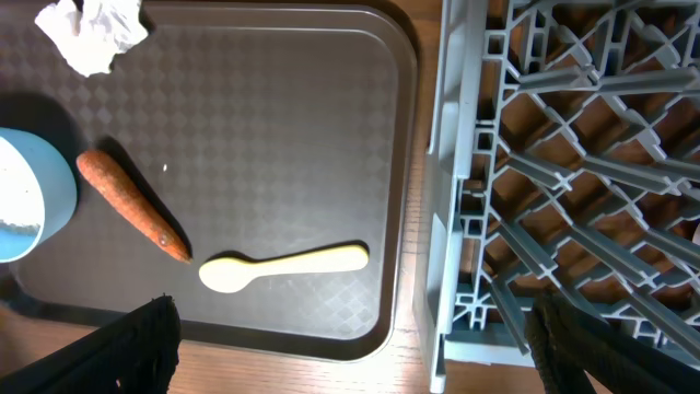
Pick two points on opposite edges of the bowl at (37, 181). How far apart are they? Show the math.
Actual size ~ 9.2 cm
Opposite edges: (38, 137), (38, 243)
Apparent size = 243 - 137 = 106 px
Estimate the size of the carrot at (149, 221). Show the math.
Actual size ~ 12.7 cm
Opposite edges: (83, 153), (189, 262)
Apparent size = sqrt((189 - 83)**2 + (262 - 153)**2) = 152 px
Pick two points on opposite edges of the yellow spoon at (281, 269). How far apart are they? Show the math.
Actual size ~ 15.7 cm
Opposite edges: (200, 277), (367, 261)
Apparent size = sqrt((367 - 200)**2 + (277 - 261)**2) = 168 px
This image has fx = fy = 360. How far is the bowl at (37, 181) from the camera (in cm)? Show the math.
Depth = focal length * actual size / apparent size = 360 * 9.2 / 106 = 31.2 cm
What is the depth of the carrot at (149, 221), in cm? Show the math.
Depth = focal length * actual size / apparent size = 360 * 12.7 / 152 = 30.1 cm
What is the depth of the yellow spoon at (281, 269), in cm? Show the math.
Depth = focal length * actual size / apparent size = 360 * 15.7 / 168 = 33.6 cm
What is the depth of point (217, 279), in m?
0.328
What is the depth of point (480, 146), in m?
0.265
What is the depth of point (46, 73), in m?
0.305
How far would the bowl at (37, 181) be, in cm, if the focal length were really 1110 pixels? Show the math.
Depth = focal length * actual size / apparent size = 1110 * 9.2 / 106 = 96.3 cm
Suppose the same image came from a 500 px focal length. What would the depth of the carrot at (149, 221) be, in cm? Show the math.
Depth = focal length * actual size / apparent size = 500 * 12.7 / 152 = 41.8 cm
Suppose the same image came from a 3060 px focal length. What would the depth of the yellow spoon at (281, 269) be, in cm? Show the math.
Depth = focal length * actual size / apparent size = 3060 * 15.7 / 168 = 286.0 cm
